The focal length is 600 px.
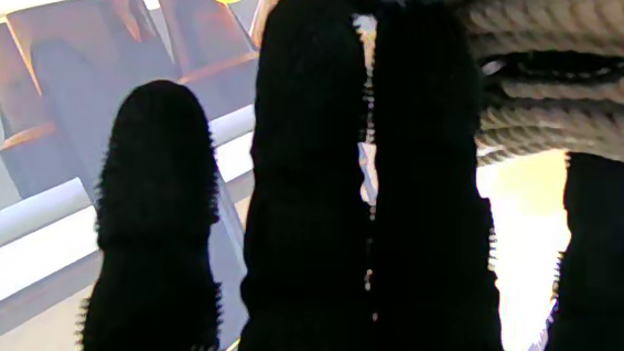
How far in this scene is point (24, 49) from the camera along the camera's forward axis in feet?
1.238

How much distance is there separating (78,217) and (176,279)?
304mm

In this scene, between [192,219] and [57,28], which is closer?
[192,219]

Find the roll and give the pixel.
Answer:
(620, 42)

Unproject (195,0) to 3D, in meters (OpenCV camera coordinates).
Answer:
(-0.084, -0.129, 0.452)

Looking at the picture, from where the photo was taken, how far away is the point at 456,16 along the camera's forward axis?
0.103 m

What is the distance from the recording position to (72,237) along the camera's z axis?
38.6 centimetres

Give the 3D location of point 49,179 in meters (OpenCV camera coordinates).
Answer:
(-0.150, 0.001, 0.380)

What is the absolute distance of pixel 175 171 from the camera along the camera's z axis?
0.108 meters

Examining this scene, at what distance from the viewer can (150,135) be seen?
108 millimetres

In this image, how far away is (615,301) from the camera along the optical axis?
4.33 inches

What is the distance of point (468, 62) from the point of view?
102mm

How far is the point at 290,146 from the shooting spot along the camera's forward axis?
9.6cm

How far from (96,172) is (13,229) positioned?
5.4cm

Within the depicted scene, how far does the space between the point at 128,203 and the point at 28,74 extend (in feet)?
1.007

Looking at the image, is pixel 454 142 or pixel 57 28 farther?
pixel 57 28

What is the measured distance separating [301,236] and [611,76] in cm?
5.5
